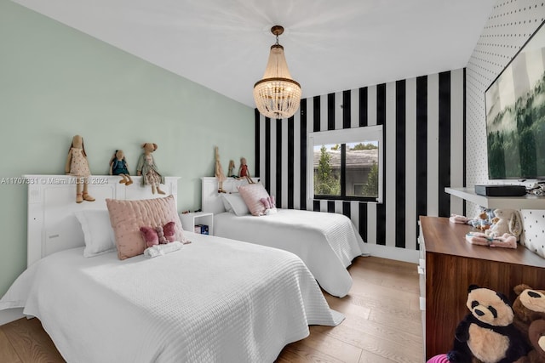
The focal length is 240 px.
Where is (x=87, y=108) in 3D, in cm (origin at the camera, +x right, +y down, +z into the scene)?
(-168, -66, 217)

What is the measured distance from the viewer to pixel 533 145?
3.47 ft

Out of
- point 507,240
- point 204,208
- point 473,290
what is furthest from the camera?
point 204,208

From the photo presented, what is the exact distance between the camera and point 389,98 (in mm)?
3191

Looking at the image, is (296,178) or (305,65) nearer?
(305,65)

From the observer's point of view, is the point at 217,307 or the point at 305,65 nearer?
the point at 217,307

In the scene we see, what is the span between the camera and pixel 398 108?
3.15 meters

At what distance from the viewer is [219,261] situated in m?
1.62

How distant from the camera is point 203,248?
190cm

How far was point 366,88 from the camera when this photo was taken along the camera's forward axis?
3.34 m

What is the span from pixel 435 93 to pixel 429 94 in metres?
0.06

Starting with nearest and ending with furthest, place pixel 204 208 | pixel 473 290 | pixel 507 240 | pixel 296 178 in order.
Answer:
1. pixel 473 290
2. pixel 507 240
3. pixel 204 208
4. pixel 296 178

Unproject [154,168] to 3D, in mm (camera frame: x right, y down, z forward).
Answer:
(-1291, -140, 2621)

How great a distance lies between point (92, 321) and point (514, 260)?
2010 millimetres

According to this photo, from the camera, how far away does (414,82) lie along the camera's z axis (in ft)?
10.0

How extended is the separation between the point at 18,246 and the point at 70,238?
0.99ft

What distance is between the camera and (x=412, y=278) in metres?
2.59

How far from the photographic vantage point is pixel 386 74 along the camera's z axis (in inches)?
116

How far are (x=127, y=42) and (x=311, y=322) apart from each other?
2.93 meters

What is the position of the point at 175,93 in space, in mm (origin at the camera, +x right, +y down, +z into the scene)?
(-1185, -1086, 2938)

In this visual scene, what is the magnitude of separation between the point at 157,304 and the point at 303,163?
3.11 m

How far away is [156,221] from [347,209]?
8.56 ft

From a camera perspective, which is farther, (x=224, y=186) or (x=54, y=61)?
(x=224, y=186)
